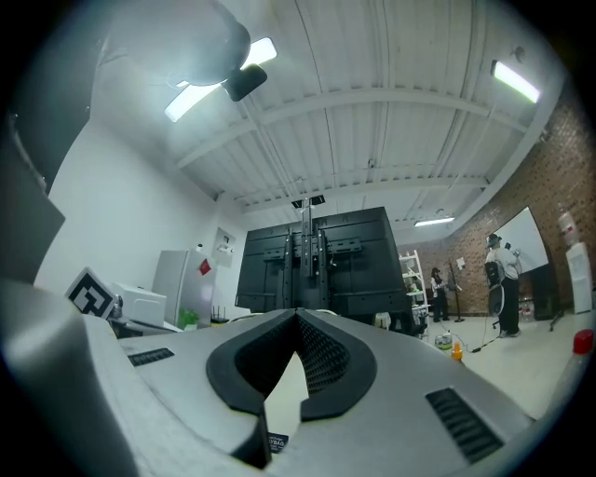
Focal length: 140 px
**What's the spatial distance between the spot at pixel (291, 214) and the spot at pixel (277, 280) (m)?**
roughly 2.475 m

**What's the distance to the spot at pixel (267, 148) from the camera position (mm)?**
I'd estimate 1632 mm.

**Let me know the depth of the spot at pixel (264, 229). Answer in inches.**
I'd say 49.7 in.

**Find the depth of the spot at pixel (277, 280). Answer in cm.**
97.3 cm.

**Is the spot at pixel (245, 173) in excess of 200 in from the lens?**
No.

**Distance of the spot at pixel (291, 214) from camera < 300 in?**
Yes.

